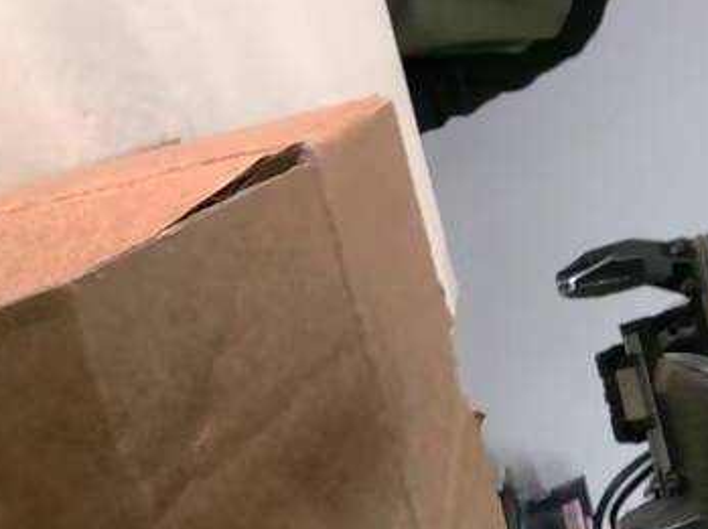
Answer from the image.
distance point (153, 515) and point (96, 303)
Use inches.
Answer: 0.7 in
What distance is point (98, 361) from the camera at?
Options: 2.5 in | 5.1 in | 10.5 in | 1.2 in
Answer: 2.5 in
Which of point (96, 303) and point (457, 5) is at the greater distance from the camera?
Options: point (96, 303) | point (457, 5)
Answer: point (457, 5)
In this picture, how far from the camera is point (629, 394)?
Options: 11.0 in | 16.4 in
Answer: 11.0 in
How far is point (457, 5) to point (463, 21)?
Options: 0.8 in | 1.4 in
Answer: 0.8 in
